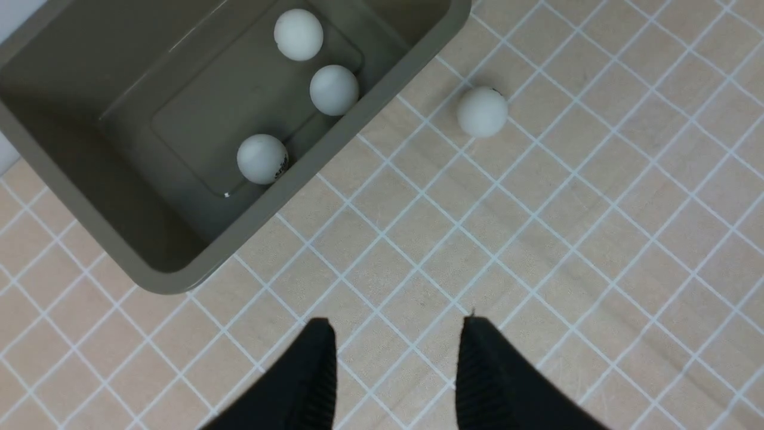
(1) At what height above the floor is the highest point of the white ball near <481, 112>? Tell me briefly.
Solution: It reaches 1.3 in.
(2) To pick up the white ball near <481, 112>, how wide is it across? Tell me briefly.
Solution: Just about 1.6 in.
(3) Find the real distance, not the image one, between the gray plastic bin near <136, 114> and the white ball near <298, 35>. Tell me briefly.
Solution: Looks like 6.4 in.
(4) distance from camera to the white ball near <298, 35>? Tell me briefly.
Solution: About 17.1 in.
